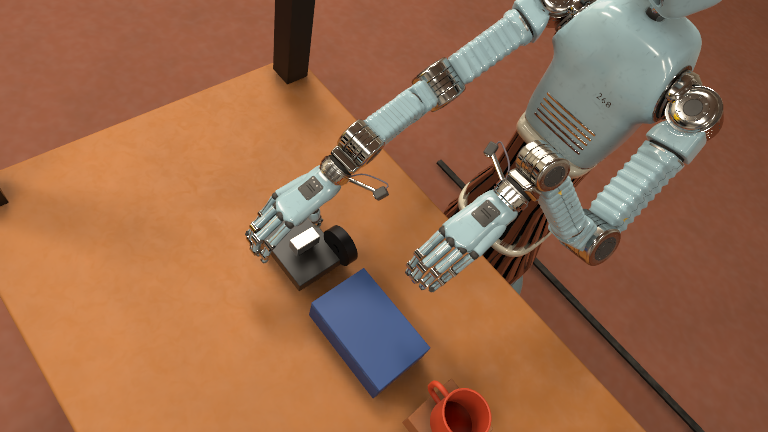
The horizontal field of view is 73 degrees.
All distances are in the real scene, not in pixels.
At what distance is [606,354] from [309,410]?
1.589 meters

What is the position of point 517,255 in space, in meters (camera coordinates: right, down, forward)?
(0.407, 0.120, 1.578)

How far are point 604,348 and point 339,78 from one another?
178.6 centimetres

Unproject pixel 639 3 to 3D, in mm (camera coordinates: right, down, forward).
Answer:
(507, -422, 1027)

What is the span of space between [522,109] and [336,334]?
2156 millimetres

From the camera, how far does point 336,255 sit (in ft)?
3.756

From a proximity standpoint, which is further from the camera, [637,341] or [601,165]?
[601,165]

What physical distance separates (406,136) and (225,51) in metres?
1.010

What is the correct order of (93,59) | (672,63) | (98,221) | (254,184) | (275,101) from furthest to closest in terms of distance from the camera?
(93,59) > (275,101) > (254,184) > (98,221) > (672,63)

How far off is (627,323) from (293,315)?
1729mm

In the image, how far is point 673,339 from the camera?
2.268 meters

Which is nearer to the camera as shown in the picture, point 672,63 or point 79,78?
point 672,63

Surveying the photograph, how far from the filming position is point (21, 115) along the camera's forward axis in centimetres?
218.7

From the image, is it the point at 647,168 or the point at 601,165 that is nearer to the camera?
the point at 647,168

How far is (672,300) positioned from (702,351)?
0.243 meters

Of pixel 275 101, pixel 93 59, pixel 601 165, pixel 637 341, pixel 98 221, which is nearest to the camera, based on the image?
pixel 98 221

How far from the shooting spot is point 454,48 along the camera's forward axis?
2980mm

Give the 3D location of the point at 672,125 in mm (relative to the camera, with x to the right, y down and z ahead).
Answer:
(567, -178, 1017)

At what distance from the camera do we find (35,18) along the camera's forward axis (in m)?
2.471

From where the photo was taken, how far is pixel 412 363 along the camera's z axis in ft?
3.378

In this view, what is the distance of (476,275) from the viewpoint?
124.4cm

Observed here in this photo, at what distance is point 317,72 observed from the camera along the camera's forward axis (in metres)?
2.663

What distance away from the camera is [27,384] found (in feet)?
5.520
